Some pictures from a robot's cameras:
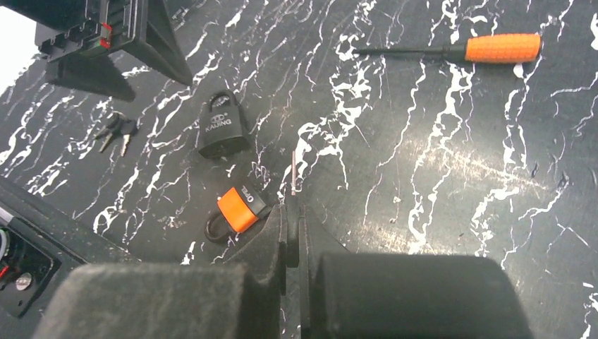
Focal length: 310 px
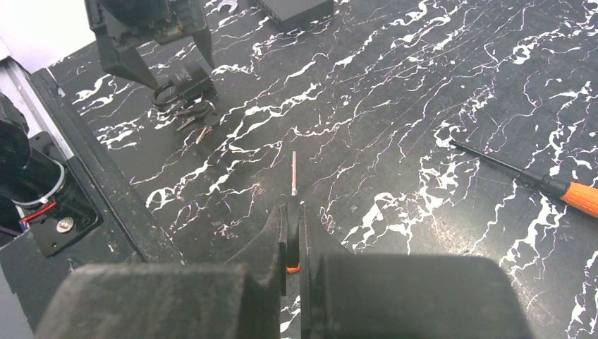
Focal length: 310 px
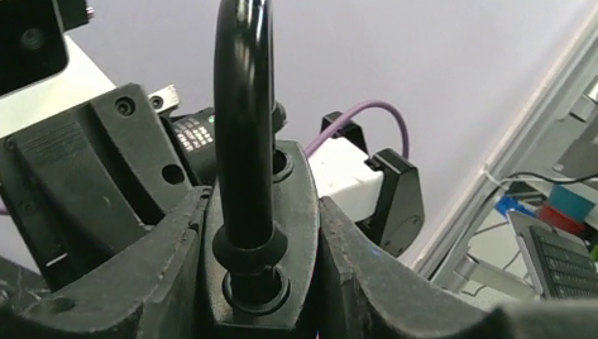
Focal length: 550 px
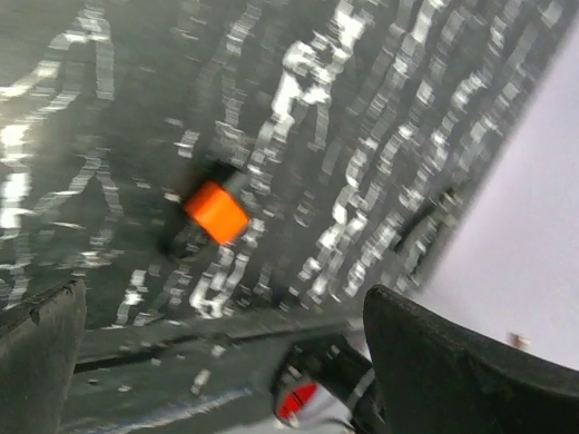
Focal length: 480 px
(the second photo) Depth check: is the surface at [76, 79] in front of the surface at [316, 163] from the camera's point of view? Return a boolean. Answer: False
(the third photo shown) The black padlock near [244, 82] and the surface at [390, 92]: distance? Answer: Approximately 722 mm
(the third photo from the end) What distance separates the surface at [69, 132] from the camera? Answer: Approximately 447 mm
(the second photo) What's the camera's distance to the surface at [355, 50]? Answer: Approximately 474 mm
